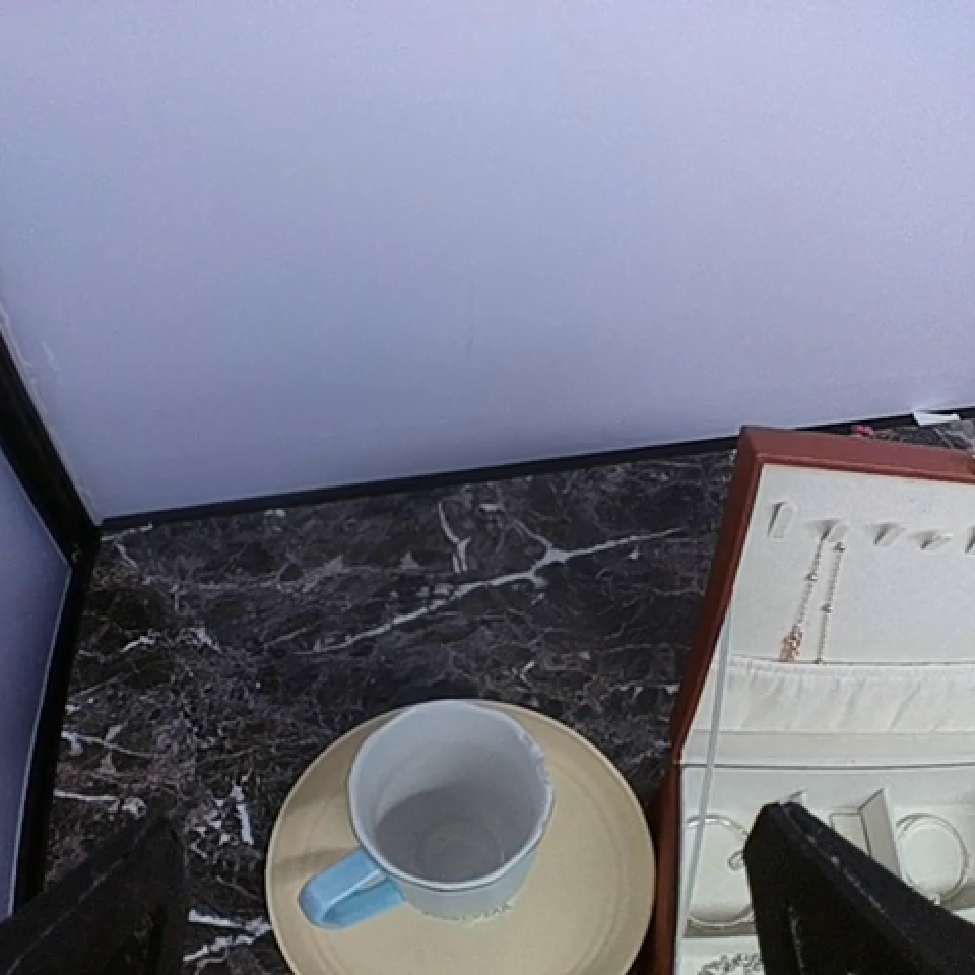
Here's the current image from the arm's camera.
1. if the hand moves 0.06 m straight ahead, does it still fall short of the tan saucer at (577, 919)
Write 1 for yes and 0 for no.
1
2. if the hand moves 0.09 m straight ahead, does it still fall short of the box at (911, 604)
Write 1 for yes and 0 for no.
1
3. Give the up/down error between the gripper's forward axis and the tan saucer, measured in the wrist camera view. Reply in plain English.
In the gripper's frame, the tan saucer sits relative to its pointing line, up or down, at 0.238 m down.
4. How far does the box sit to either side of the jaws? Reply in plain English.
The lateral shift required before the jaws line up with the box is 0.212 m right.
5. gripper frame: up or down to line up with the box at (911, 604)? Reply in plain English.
To aim directly at the box at (911, 604), the end effector must shift, in its own frame, down.
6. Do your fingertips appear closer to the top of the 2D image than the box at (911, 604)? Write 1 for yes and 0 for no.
0.
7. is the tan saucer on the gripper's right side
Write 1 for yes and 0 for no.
1
